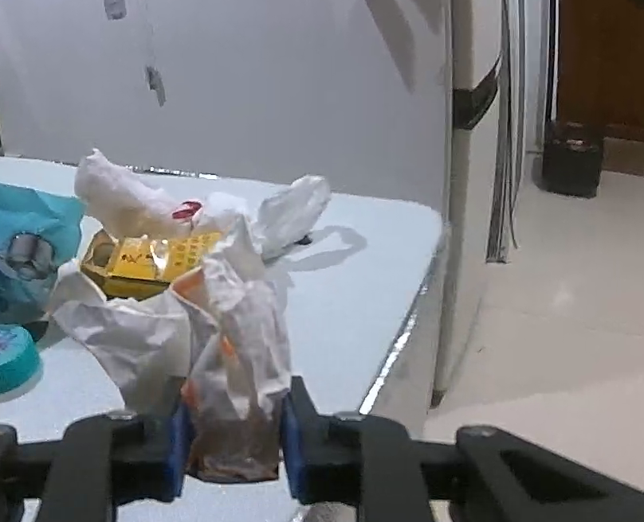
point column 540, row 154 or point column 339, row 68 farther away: Point column 540, row 154
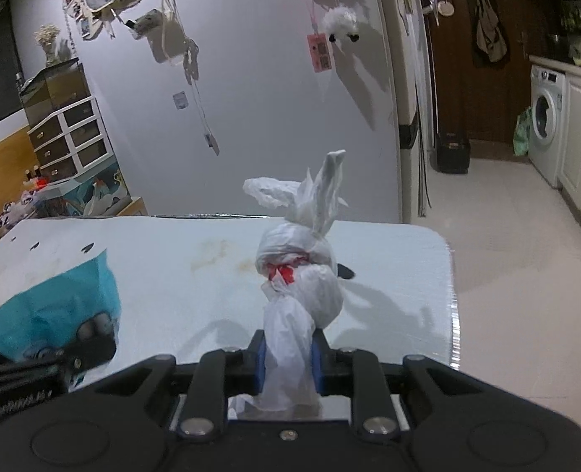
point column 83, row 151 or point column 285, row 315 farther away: Point column 83, row 151
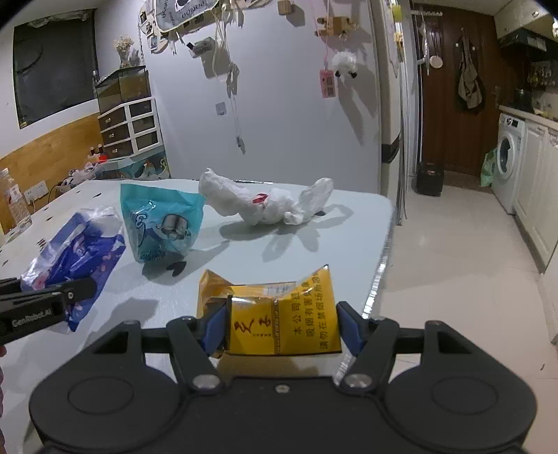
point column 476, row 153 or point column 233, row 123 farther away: Point column 476, row 153
